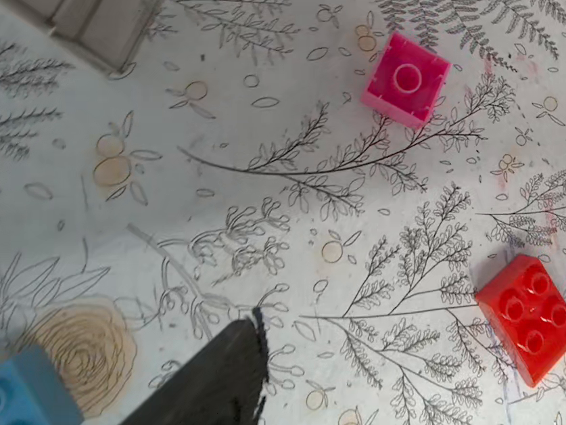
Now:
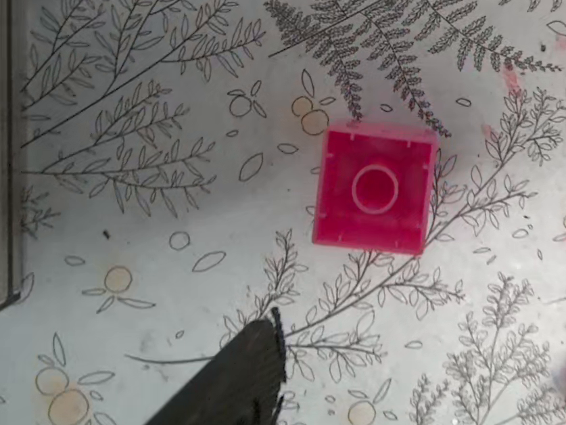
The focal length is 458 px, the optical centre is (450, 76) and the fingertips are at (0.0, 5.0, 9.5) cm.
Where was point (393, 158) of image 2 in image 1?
[423, 65]
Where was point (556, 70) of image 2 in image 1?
[514, 71]
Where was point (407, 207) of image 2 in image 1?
[423, 96]
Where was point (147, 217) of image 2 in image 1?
[235, 57]
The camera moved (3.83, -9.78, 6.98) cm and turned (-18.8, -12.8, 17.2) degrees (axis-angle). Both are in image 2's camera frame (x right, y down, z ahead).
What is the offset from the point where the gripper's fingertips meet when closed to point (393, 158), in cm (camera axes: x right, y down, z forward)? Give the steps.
Same point in image 1: (423, 65)
Lens distortion: small
Without the rotation = (423, 65) rotated by (18.8, 12.8, -17.2) degrees = (501, -98)
Shift in y = -98 - 158 = -256 px
Pixels from centre = -98 - 76 = -174 px
Depth = (focal length · move down - pixels from centre · move ahead) / shift = (458 · (-9.78) - (-174) · 6.98) / (-256) = (-4479.24 - (-1214.52)) / (-256) = -3264.72 / (-256) = 12.8 cm
Right of the camera ≈ -1.6 cm
Down from the camera ≈ 2.1 cm
Offset = (right, down, depth) - fingertips = (-1.6, 2.1, 12.8) - (0.0, 5.0, 9.5) = (-1.6, -2.9, 3.3) cm
Between the fingers? no
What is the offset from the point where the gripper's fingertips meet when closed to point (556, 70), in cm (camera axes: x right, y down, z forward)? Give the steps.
Same point in image 1: (514, 71)
Lens distortion: small
Without the rotation = (514, 71) rotated by (18.8, 12.8, -17.2) degrees = (602, -128)
Shift in y = -128 - 70 = -198 px
Pixels from centre = -128 - 76 = -204 px
Depth = (focal length · move down - pixels from centre · move ahead) / shift = (458 · (-9.78) - (-204) · 6.98) / (-198) = (-4479.24 - (-1423.92)) / (-198) = -3055.32 / (-198) = 15.4 cm
Right of the camera = (x - centre x) · depth / focal length = (556 - 450) · 15.4 / 458 = 3.6 cm
Down from the camera = (y - centre y) · depth / focal length = (70 - 76) · 15.4 / 458 = -0.2 cm
Offset = (right, down, depth) - fingertips = (3.6, -0.2, 15.4) - (0.0, 5.0, 9.5) = (3.6, -5.2, 5.9) cm
Between the fingers? no
